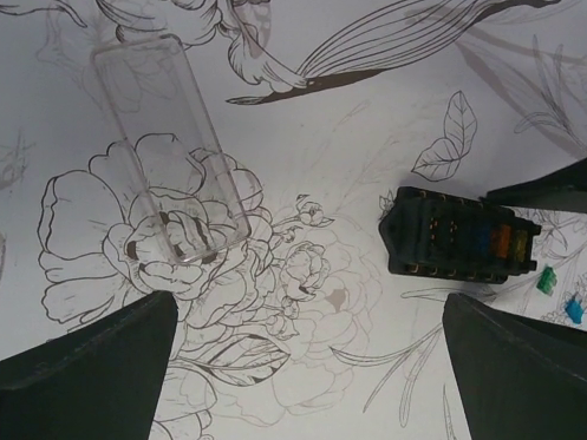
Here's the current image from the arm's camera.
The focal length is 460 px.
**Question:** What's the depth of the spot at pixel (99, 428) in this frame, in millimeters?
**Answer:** About 98 mm.

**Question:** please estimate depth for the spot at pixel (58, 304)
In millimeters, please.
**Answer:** Looks like 199 mm.

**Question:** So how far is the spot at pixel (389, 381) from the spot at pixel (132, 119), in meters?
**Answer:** 0.203 m or so.

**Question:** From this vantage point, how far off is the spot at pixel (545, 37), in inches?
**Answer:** I'd say 13.1 in.

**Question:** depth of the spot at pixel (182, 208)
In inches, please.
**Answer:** I'd estimate 8.7 in.

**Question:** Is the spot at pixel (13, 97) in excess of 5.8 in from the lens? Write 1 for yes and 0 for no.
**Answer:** 1

